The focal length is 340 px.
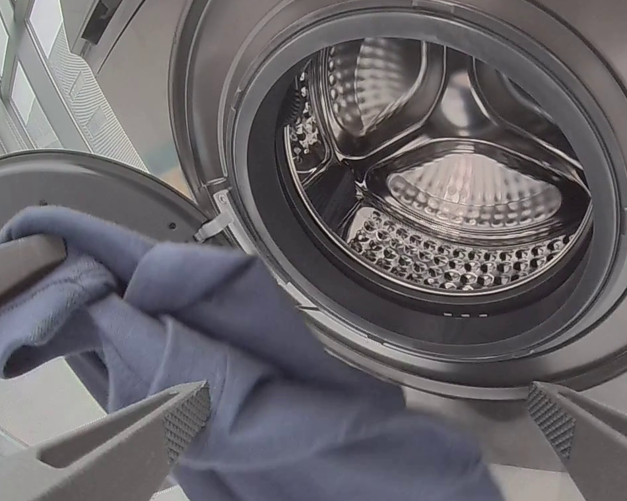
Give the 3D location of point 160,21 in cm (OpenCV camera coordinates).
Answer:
(-13.1, -18.1, 23.3)

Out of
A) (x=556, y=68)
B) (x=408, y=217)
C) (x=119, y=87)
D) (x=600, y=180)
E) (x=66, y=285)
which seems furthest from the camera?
(x=408, y=217)

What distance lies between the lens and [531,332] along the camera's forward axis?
0.24 m

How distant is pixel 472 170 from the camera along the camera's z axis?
1.573 ft

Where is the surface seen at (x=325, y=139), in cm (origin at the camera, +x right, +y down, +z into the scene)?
(1.8, -19.9, 59.5)

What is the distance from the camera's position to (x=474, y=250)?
504 mm

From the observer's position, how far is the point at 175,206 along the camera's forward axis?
331mm

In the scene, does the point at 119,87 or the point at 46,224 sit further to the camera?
the point at 119,87

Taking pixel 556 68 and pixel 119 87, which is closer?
pixel 556 68

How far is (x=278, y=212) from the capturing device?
35.9 cm

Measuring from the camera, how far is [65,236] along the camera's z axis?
11.4 centimetres

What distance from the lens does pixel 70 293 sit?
4.05 inches

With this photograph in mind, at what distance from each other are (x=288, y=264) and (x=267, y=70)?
20.5 centimetres

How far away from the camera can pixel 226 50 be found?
22.8 centimetres

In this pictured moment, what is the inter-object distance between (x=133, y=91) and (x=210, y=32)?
143mm

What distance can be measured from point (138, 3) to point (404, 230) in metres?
0.49

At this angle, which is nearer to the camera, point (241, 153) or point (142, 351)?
point (142, 351)

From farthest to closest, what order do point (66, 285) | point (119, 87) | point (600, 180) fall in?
point (119, 87) → point (600, 180) → point (66, 285)

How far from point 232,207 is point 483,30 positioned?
28.6 centimetres

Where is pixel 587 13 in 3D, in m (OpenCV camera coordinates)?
(0.122, -0.106, 0.101)

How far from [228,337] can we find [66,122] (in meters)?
2.74

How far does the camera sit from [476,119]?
420 mm

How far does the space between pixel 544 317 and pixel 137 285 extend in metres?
0.28
